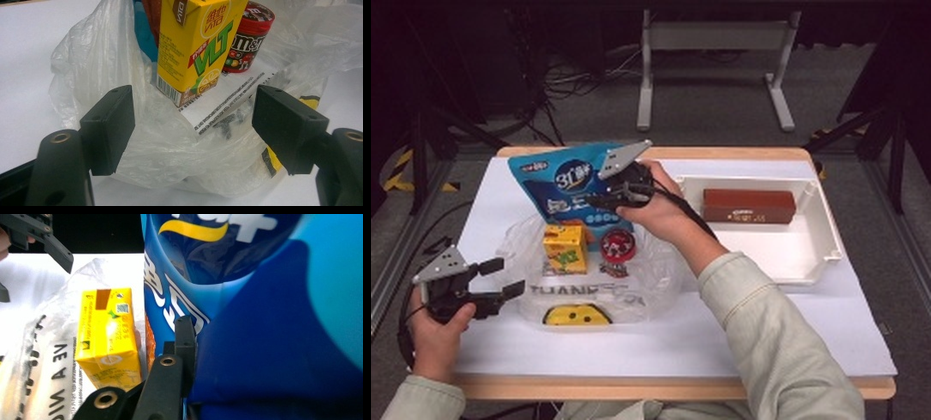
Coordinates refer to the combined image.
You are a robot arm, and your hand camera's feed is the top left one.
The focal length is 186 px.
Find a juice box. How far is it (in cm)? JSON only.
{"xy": [193, 47], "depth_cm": 15.0}
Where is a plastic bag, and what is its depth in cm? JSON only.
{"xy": [117, 63], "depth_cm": 14.5}
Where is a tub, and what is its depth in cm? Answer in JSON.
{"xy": [245, 36], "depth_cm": 21.2}
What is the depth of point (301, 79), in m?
0.189
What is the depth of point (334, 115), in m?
0.229
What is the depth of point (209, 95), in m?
0.219
